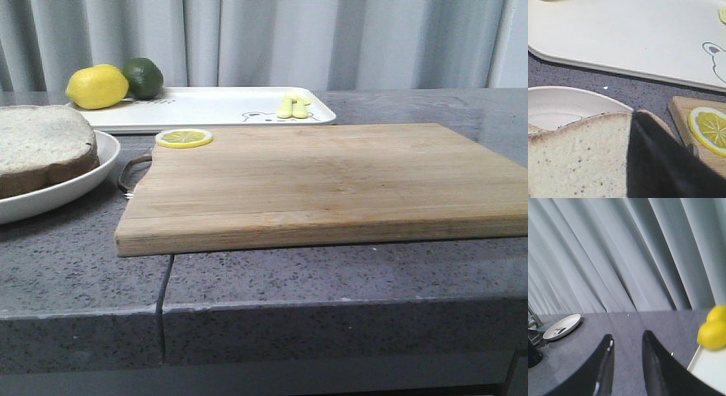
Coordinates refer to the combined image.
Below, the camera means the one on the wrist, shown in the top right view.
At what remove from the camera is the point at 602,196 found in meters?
0.259

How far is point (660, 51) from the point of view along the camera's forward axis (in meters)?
0.506

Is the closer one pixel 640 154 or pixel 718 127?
pixel 640 154

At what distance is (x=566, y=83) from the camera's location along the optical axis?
397 mm

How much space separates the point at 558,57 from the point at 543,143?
0.158 metres

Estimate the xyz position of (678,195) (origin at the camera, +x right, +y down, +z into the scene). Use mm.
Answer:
(9, 17, 80)

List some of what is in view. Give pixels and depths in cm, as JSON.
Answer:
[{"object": "white tray", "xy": [640, 26], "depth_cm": 53.2}]

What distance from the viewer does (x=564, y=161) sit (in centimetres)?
25.7

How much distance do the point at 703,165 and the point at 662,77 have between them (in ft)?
1.197

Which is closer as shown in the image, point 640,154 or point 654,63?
point 640,154

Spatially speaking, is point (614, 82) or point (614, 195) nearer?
point (614, 195)

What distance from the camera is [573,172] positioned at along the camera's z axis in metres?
0.256

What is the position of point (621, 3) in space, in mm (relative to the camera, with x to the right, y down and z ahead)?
(-7, -134, 563)

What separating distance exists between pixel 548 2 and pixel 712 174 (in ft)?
1.444

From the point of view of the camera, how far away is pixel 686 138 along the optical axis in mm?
394

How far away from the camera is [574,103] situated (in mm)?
353

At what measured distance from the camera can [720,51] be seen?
0.568 m
